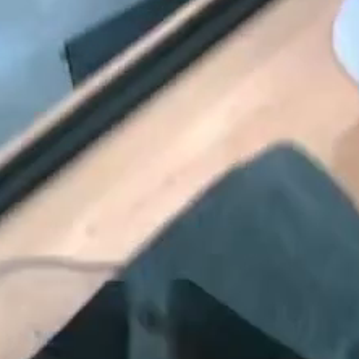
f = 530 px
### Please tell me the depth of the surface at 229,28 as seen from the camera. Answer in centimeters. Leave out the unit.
37.0

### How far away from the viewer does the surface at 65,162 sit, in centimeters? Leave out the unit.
32.3

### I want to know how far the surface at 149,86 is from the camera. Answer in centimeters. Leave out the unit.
34.4

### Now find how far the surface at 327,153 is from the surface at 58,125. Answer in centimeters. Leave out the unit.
16.8

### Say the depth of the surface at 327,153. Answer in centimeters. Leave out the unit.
34.4

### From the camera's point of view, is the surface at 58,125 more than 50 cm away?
No.

